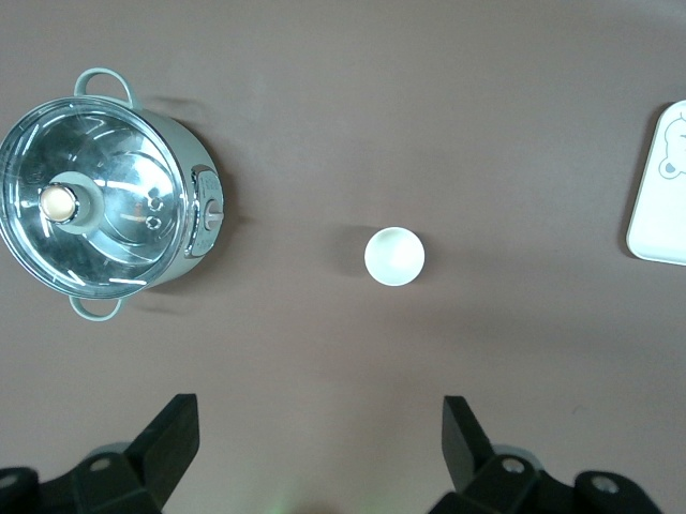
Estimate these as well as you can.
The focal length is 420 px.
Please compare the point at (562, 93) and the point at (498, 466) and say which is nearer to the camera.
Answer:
the point at (498, 466)
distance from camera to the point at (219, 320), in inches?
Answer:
25.8 inches
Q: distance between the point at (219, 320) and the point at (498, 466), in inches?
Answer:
23.7 inches
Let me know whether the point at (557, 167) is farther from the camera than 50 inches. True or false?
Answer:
false
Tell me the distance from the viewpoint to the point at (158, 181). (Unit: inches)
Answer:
22.5 inches
